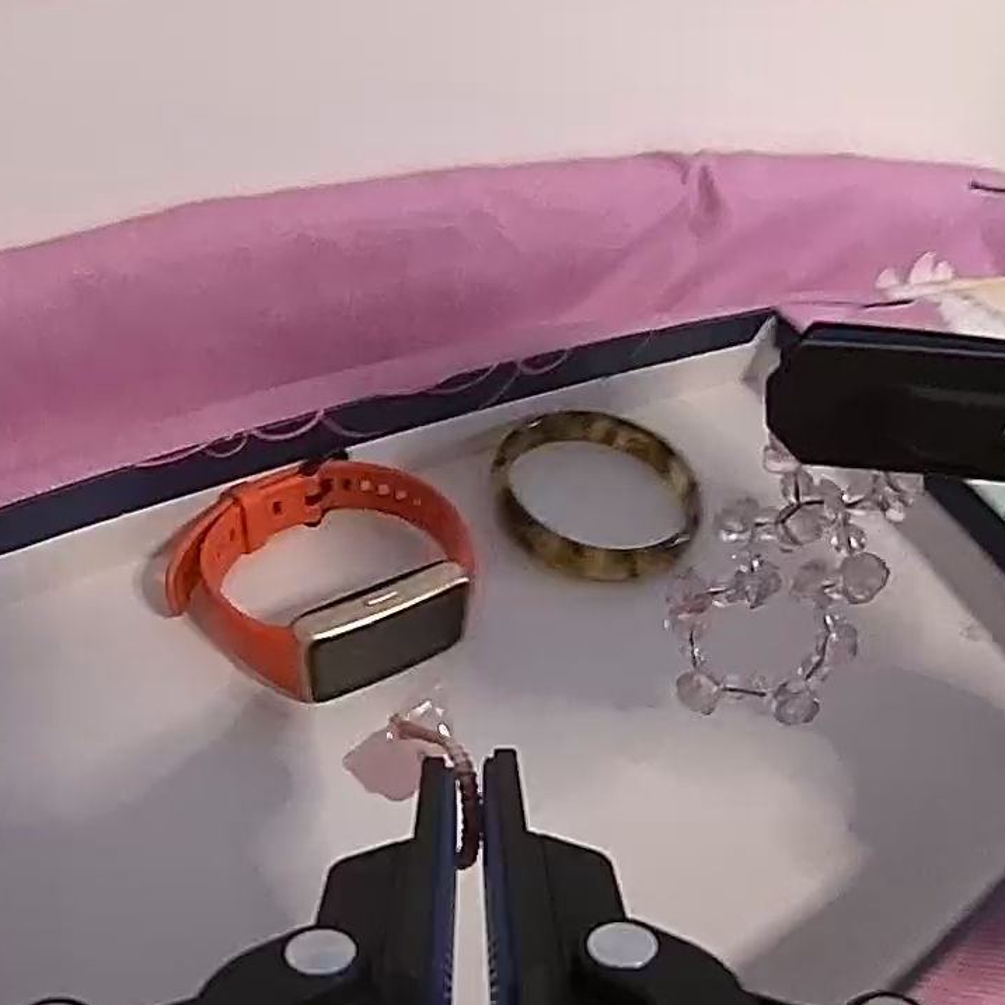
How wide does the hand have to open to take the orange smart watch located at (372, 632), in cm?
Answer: 7.0
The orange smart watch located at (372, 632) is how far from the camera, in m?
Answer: 0.187
